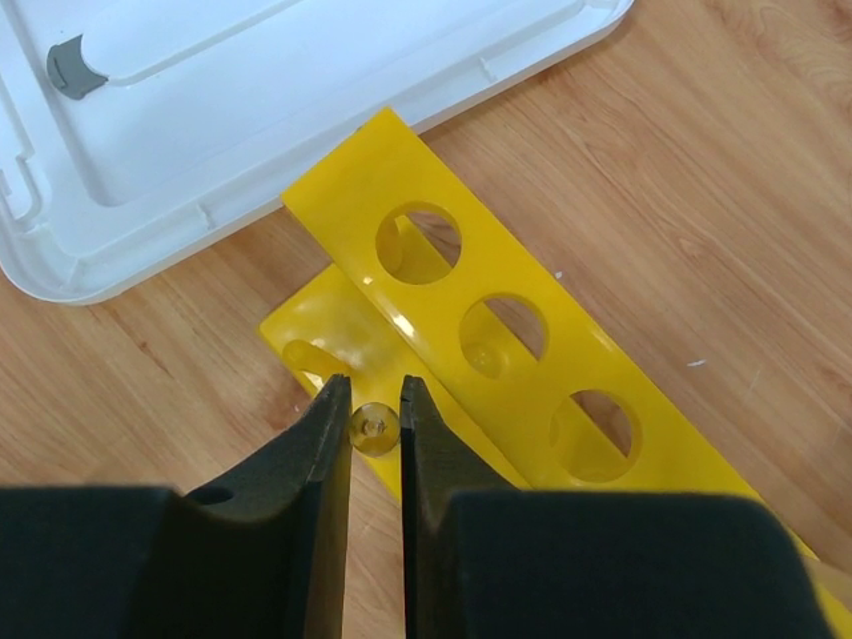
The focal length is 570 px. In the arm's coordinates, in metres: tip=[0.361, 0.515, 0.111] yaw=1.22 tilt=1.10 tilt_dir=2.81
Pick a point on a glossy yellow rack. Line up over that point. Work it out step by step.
Glossy yellow rack: pixel (389, 318)
Going straight down, the gripper lands at: (396, 411)
Error right in the image ≈ 0.003 m
Error up in the image ≈ 0.017 m
Image right, in the arm's axes = (cos(yaw), sin(yaw)) = (cos(1.22), sin(1.22)) = (0.344, 0.939)
Image up, in the arm's axes = (-sin(yaw), cos(yaw)) = (-0.939, 0.344)
Move = error right · image right + error up · image up = 0.003 · (0.344, 0.939) + 0.017 · (-0.939, 0.344) = (-0.015, 0.009) m
New position = tip + move = (0.361, 0.515) + (-0.015, 0.009) = (0.346, 0.524) m
Length of the move = √((-0.015)² + 0.009²) = 0.017 m
Lined up before the move (within 0.02 m)? 0.017 < 0.02, so yes
